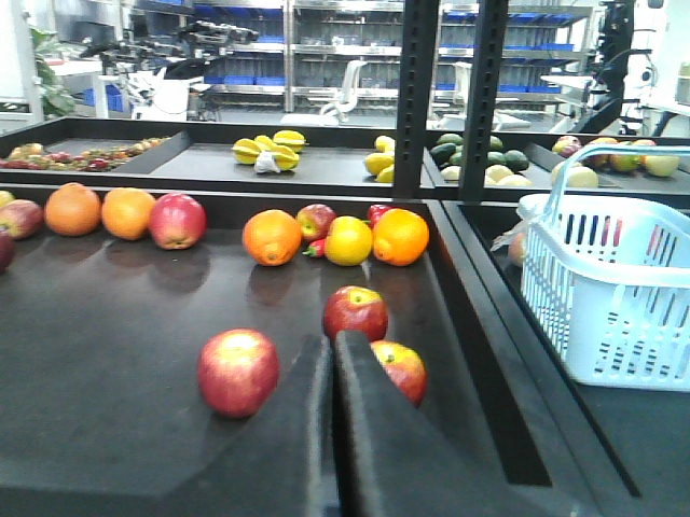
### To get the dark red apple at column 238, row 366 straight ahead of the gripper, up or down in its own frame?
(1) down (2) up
1

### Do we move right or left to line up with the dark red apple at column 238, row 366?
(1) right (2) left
2

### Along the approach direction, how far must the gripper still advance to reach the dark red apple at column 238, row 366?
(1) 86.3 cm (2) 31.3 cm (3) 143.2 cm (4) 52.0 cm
2

